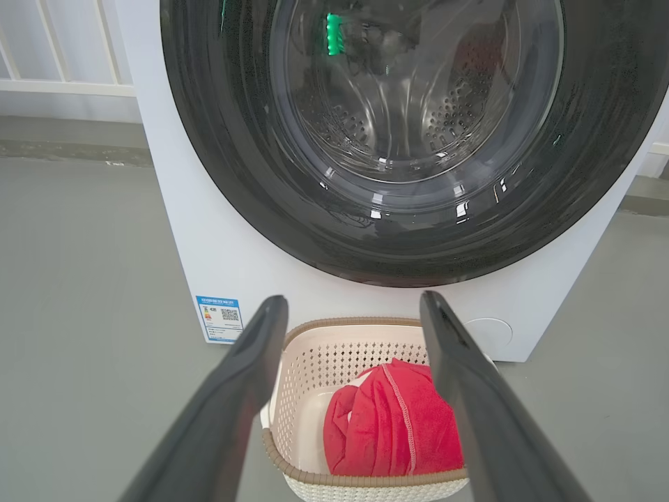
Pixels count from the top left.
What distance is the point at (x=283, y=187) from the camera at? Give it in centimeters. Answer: The depth is 39.0 cm.
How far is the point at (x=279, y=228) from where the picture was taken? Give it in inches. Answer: Estimated at 16.1 in.
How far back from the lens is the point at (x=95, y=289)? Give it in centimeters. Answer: Looks like 72.3 cm.
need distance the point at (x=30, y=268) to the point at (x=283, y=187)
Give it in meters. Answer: roughly 0.706 m
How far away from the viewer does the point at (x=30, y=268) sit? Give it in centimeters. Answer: 76.1 cm, roughly.
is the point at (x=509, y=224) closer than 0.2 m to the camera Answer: No
